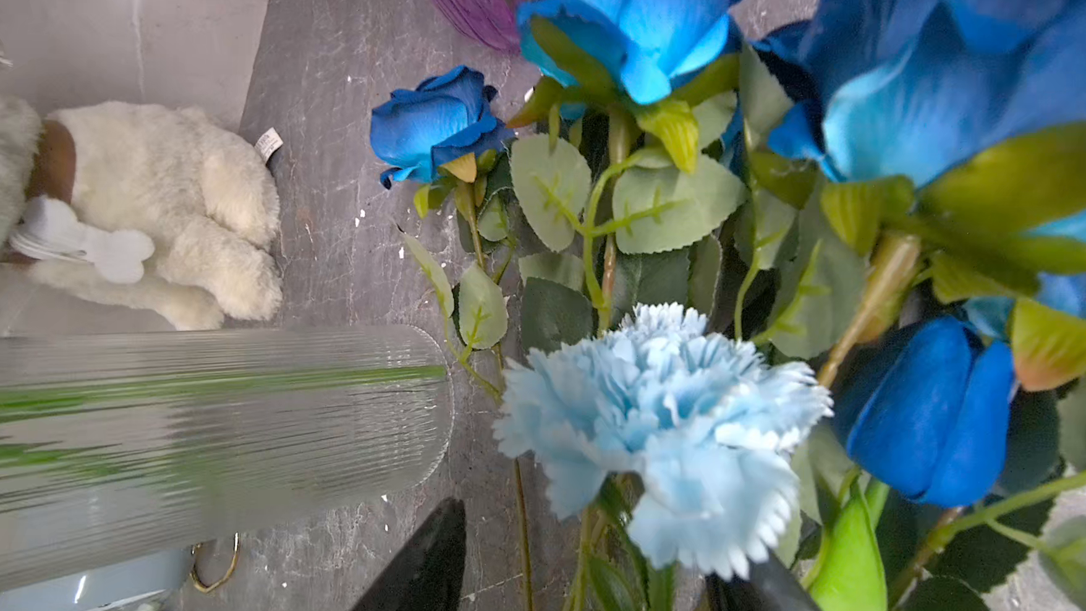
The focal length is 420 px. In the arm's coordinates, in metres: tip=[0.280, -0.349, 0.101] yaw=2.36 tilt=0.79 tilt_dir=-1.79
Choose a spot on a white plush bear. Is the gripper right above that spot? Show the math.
White plush bear: at (146, 170)
Where the gripper would land: (683, 455)
Offset right in the image ≈ -0.330 m
Offset up in the image ≈ 0.157 m
Image right, in the arm's axes = (cos(yaw), sin(yaw)) = (cos(2.36), sin(2.36)) = (-0.710, 0.704)
Image up, in the arm's axes = (-sin(yaw), cos(yaw)) = (-0.704, -0.710)
Move = offset right × image right + offset up × image up = -0.330 × (-0.710, 0.704) + 0.157 × (-0.704, -0.710) = (0.124, -0.344) m
Goal = tip + move = (0.280, -0.349) + (0.124, -0.344) = (0.404, -0.693) m
Distance to move = √(0.124² + (-0.344)²) = 0.366 m
Lined up (within 0.02 m)? 0.366 ≥ 0.02, so no
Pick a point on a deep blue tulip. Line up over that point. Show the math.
Deep blue tulip: at (435, 122)
Where the gripper would land: (683, 455)
Offset right in the image ≈ -0.096 m
Offset up in the image ≈ 0.140 m
Image right, in the arm's axes = (cos(yaw), sin(yaw)) = (cos(2.36), sin(2.36)) = (-0.710, 0.704)
Image up, in the arm's axes = (-sin(yaw), cos(yaw)) = (-0.704, -0.710)
Move = offset right × image right + offset up × image up = -0.096 × (-0.710, 0.704) + 0.140 × (-0.704, -0.710) = (-0.030, -0.167) m
Goal = tip + move = (0.280, -0.349) + (-0.030, -0.167) = (0.250, -0.516) m
Distance to move = √((-0.030)² + (-0.167)²) = 0.170 m
Lined up to begin with (within 0.02 m)? 0.170 ≥ 0.02, so no
